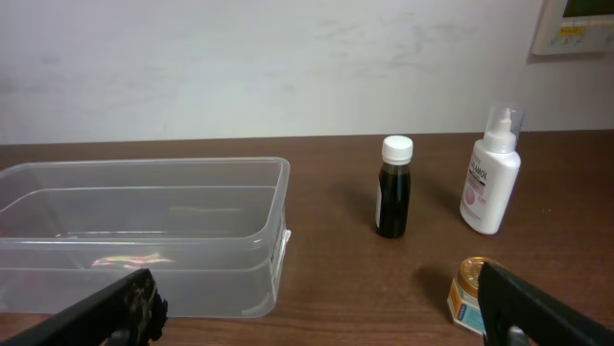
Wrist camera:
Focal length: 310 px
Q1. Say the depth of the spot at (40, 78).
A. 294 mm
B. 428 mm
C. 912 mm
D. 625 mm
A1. D

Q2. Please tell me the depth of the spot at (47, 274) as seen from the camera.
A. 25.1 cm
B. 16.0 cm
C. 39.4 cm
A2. A

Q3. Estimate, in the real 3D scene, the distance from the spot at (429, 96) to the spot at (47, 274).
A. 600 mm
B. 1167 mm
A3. A

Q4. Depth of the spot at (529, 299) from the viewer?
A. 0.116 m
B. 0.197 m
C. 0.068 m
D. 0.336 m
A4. C

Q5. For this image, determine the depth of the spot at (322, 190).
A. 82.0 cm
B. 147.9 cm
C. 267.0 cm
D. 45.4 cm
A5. D

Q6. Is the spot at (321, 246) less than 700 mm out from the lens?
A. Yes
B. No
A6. A

